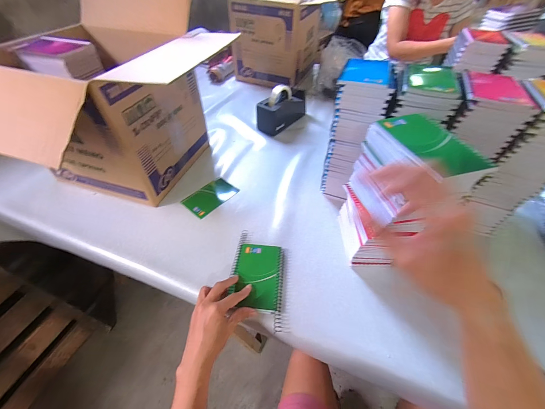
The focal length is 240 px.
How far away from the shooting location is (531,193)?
43.0 centimetres

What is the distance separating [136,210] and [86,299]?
89.7 cm

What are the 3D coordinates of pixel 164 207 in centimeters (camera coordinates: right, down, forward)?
(-26.1, 0.8, 57.9)

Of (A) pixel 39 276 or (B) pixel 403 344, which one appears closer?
(B) pixel 403 344

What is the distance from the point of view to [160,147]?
0.530 m

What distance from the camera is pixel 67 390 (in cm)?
93.7

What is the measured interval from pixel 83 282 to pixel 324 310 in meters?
1.214

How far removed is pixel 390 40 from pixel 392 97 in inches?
35.97

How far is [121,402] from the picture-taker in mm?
937

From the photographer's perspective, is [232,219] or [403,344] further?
[232,219]

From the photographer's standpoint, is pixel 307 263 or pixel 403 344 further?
pixel 307 263

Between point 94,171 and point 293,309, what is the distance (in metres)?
0.527

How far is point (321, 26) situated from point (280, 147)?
49.42 inches

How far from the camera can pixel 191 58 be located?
1.451 feet

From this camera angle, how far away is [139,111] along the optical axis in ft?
1.496

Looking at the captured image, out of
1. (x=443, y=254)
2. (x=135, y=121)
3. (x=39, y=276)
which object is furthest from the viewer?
(x=39, y=276)

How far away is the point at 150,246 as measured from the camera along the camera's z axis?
51.3 cm

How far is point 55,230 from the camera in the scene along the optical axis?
0.535 meters

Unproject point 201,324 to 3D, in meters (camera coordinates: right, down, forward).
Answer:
(-0.108, 0.181, 0.361)

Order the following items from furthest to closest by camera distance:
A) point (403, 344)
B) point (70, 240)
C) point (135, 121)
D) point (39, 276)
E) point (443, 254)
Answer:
point (39, 276) > point (70, 240) > point (135, 121) > point (403, 344) > point (443, 254)

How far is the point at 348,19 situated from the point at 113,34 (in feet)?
5.642

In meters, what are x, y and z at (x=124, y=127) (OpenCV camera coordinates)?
(-0.270, -0.141, 0.436)

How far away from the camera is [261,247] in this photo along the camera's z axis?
495mm
